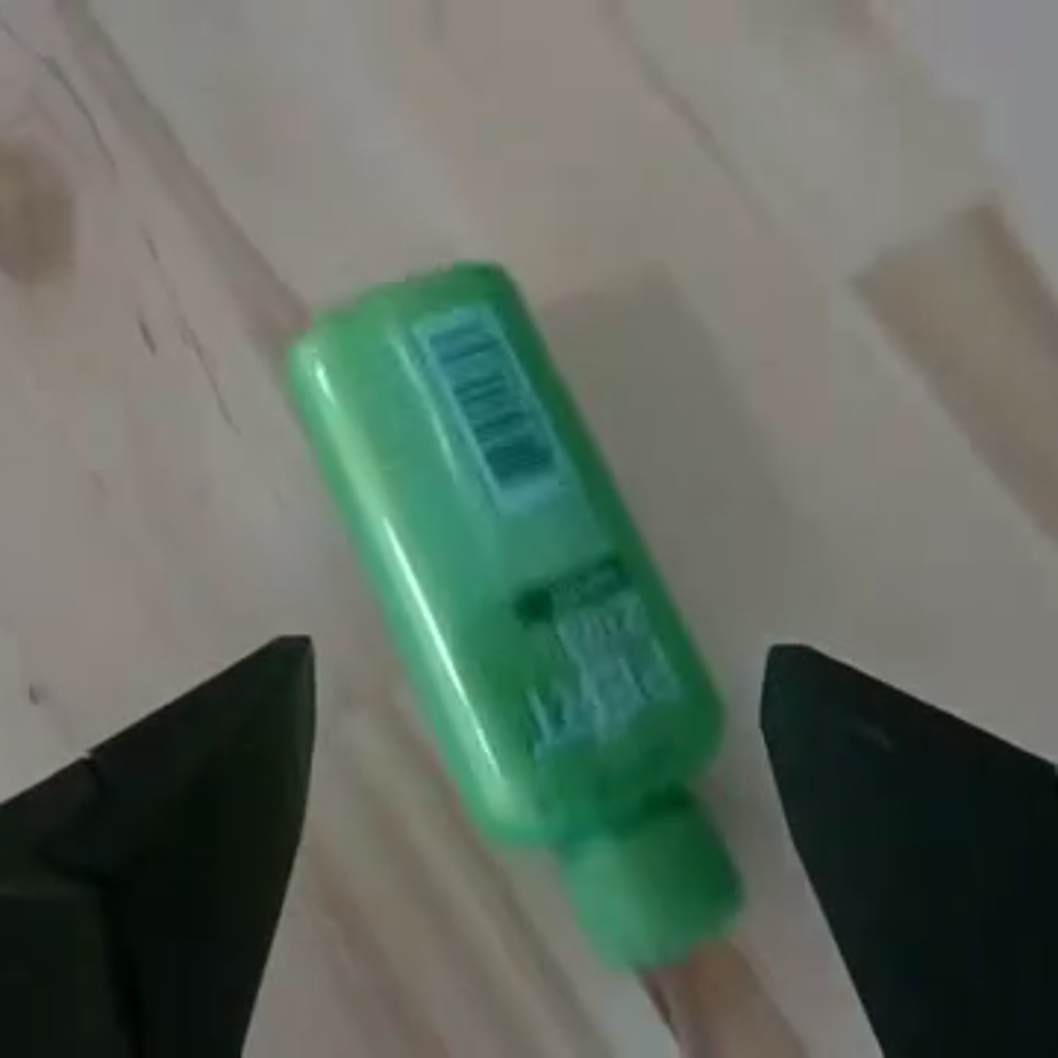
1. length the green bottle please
Physically, the green bottle is about 9.6 cm in length.
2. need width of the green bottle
Edge to edge, the green bottle spans 3.5 cm.
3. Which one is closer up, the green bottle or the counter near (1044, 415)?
Weighing the green bottle against the counter for camera distance, the nearer is the green bottle.
